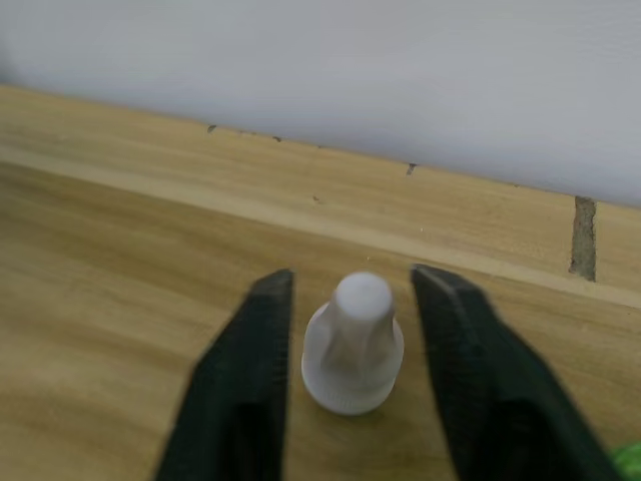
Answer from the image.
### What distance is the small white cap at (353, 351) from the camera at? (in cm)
9 centimetres.

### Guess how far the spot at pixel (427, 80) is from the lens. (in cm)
18 centimetres.

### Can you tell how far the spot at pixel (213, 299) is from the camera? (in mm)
132 millimetres.

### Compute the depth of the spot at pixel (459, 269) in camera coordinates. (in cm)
15 centimetres.

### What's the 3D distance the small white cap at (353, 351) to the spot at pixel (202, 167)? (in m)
0.12 metres.

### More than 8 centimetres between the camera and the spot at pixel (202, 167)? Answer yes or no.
Yes.

